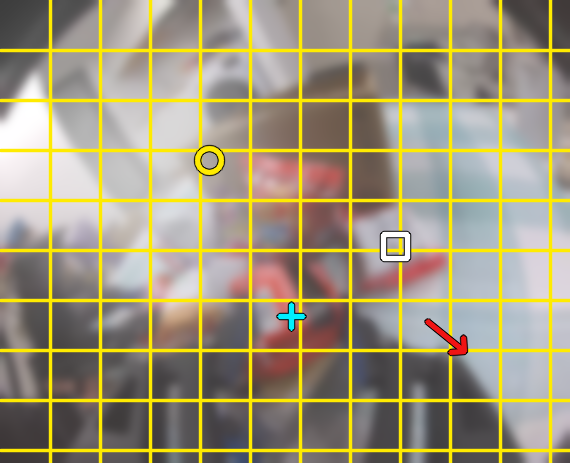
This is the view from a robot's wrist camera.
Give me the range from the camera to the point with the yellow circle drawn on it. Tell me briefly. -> Around 19 cm.
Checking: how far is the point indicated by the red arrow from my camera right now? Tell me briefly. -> About 9 cm from the camera.
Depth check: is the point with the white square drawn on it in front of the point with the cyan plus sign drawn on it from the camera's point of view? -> No
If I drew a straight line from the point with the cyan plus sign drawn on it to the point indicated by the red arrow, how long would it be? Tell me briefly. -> 11 cm
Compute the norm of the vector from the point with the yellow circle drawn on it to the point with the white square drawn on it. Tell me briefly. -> I get 18 cm.
